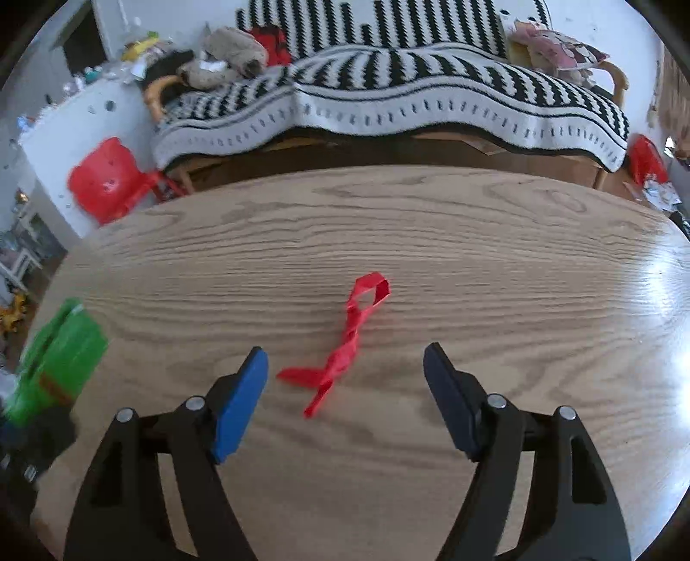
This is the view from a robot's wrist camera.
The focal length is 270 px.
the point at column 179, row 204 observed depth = 27.2 centimetres
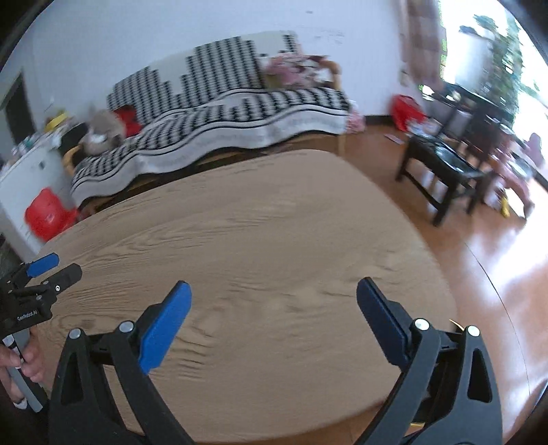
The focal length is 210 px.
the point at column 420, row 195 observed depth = 98.6 centimetres
